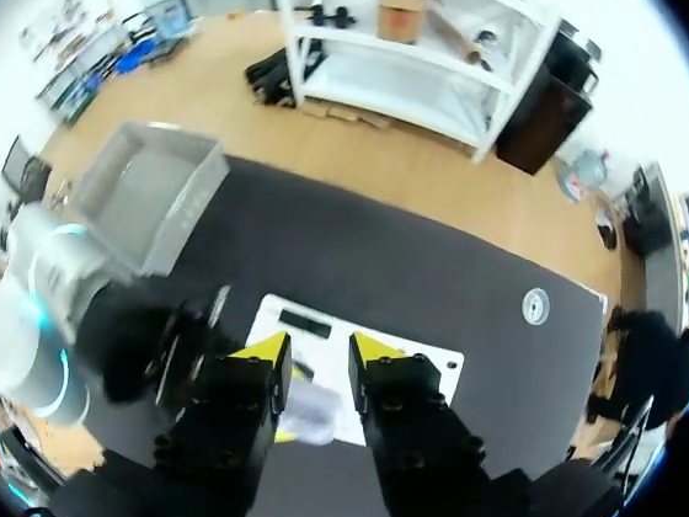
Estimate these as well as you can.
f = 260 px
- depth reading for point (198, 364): 15.7 cm
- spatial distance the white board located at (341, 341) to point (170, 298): 27.4 cm
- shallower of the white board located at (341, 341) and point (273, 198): the white board located at (341, 341)
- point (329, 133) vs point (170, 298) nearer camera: point (170, 298)
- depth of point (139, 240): 37.7 cm
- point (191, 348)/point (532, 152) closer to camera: point (191, 348)
